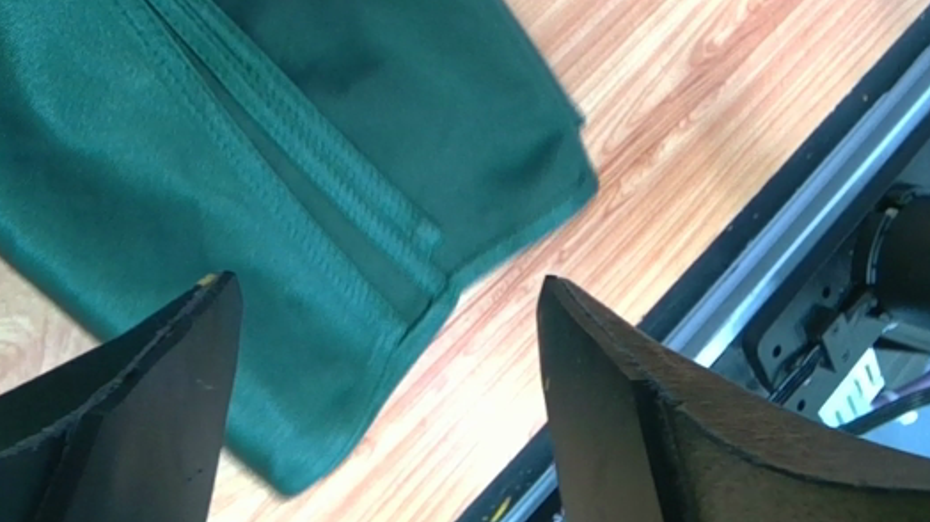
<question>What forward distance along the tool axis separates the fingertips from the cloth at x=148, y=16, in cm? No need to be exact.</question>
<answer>The cloth at x=148, y=16 is 9 cm ahead.</answer>
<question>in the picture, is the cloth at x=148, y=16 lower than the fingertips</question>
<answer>No.</answer>
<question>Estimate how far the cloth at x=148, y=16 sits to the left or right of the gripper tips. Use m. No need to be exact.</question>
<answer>0.07 m to the left, more or less.</answer>
